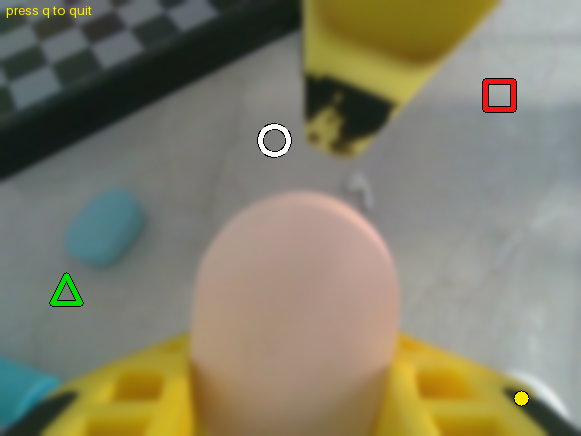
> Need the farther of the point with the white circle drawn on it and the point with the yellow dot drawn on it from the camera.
The point with the white circle drawn on it is the more distant one.
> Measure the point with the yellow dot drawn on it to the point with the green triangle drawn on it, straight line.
Straight line: 28.8 cm.
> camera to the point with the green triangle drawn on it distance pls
About 26.3 cm from the camera.
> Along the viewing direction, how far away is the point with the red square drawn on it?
Close to 31.3 cm.
